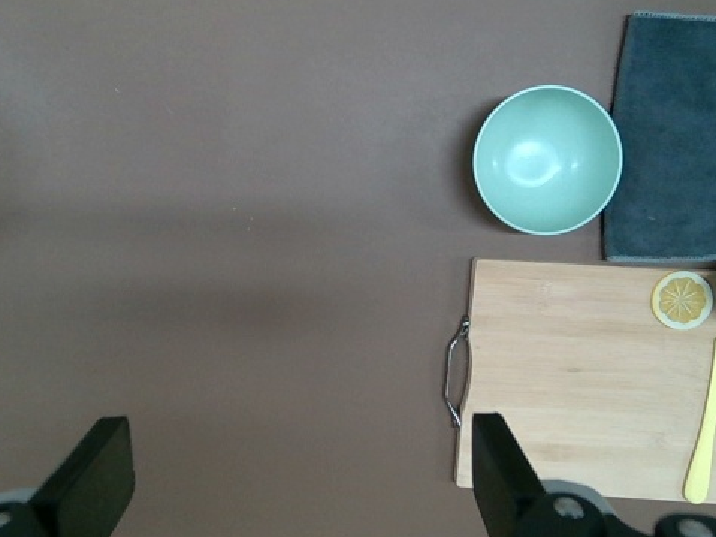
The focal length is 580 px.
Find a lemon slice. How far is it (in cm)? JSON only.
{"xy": [682, 301], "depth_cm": 56.2}
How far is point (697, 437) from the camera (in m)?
0.577
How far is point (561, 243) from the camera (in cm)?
57.4
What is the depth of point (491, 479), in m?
0.129
